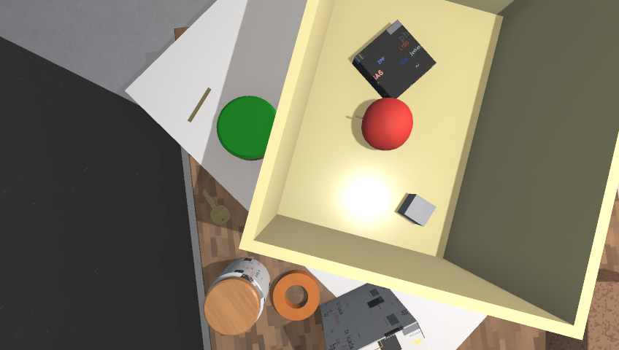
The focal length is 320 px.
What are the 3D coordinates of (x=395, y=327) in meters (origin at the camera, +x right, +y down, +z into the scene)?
(0.084, 0.148, 0.309)

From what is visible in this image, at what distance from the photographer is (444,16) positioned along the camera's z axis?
1.515 ft

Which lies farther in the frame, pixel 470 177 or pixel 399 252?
pixel 470 177

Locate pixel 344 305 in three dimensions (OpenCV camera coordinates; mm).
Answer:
(45, 169, 410)

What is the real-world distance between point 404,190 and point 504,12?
0.293 meters

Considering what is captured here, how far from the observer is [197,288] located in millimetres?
1054

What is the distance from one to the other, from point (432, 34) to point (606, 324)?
0.434 meters

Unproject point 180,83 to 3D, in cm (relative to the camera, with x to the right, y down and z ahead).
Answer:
(-18.4, -13.1, 45.3)

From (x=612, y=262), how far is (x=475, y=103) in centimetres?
30.5

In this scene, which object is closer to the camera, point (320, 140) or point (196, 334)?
point (320, 140)

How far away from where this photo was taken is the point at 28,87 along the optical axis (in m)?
0.477

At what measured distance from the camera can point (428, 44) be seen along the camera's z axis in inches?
18.10

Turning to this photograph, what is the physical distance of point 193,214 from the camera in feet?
3.485

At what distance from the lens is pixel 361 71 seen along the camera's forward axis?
0.446m

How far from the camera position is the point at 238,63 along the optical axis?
17.93 inches

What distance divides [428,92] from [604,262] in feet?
1.161

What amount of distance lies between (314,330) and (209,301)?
17.4 centimetres

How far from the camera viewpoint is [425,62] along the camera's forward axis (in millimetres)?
432

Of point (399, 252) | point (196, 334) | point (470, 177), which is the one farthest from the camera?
point (196, 334)

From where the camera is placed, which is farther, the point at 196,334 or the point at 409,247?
the point at 196,334

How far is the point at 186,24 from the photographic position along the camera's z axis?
3.558 feet

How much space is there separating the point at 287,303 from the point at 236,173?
0.193 m

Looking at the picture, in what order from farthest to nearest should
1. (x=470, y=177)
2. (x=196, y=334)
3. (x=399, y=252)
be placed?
(x=196, y=334), (x=470, y=177), (x=399, y=252)
